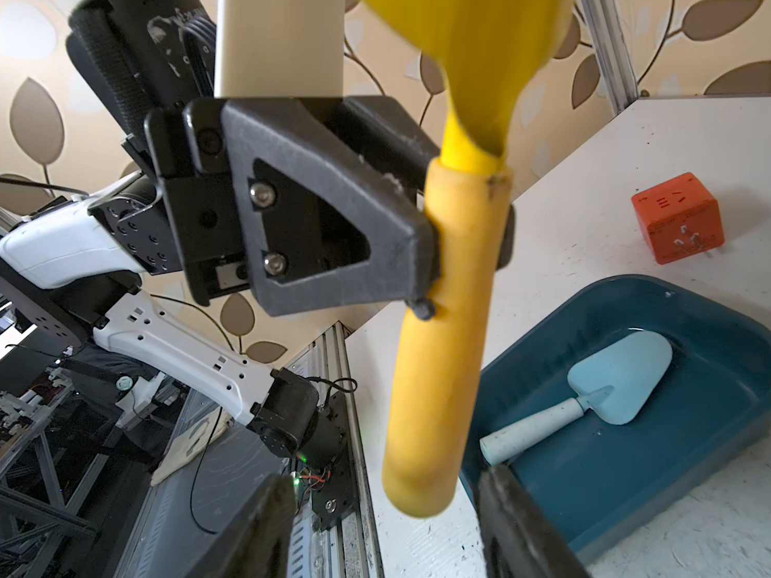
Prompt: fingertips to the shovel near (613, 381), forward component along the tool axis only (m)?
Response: 0.199 metres.

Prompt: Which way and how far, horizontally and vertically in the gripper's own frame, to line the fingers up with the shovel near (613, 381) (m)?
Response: 0.220 metres right, 0.129 metres down.

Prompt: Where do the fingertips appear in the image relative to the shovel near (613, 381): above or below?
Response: Below.

